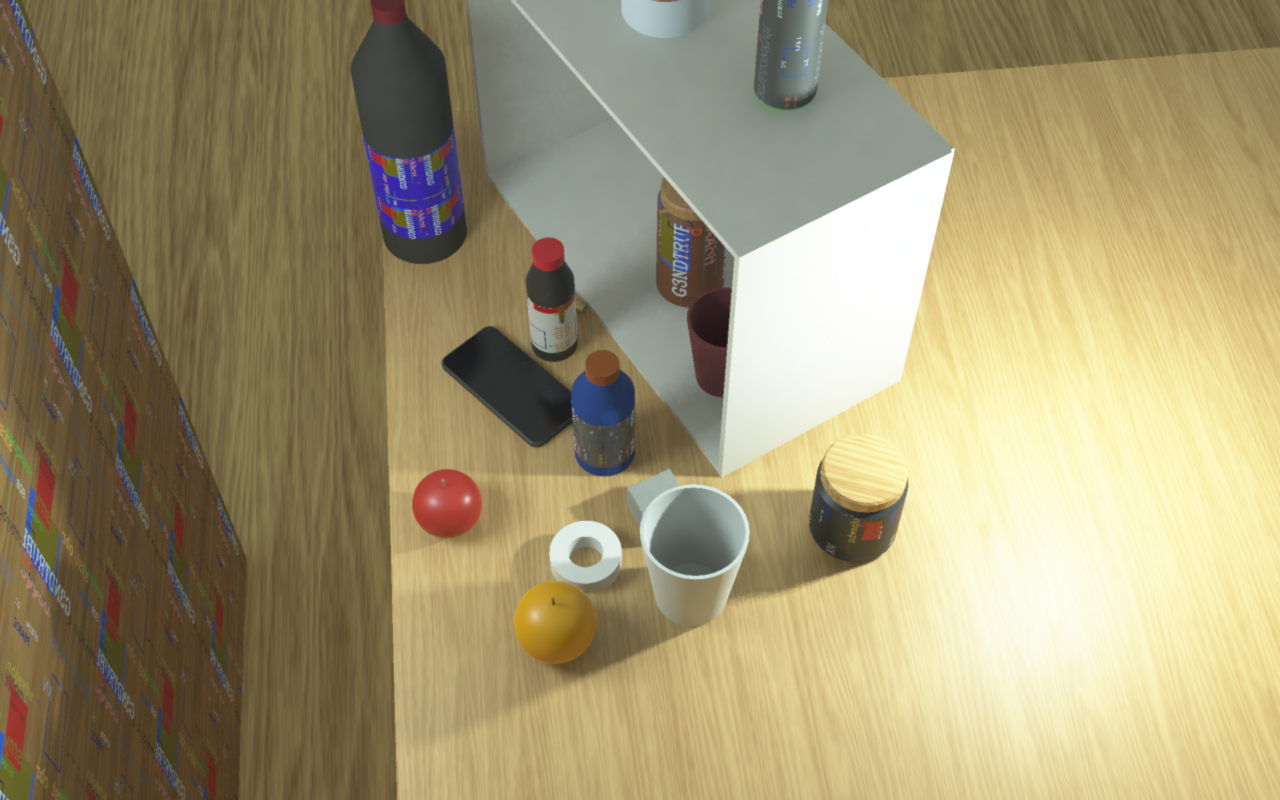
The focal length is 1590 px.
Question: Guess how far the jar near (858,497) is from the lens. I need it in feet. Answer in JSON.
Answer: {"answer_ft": 4.5}

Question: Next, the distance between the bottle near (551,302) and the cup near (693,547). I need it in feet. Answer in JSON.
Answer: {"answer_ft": 0.9}

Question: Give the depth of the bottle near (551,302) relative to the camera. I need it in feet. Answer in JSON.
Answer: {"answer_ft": 4.9}

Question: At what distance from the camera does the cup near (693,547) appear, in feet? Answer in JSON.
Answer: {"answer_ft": 4.6}

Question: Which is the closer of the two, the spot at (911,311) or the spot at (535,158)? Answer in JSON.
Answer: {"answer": "spot at (911,311)"}

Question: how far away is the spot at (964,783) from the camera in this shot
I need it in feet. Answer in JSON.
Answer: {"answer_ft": 4.3}

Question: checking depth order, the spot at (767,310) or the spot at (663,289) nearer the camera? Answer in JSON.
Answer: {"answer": "spot at (767,310)"}

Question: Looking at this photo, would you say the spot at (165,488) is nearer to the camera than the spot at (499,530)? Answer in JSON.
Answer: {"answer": false}

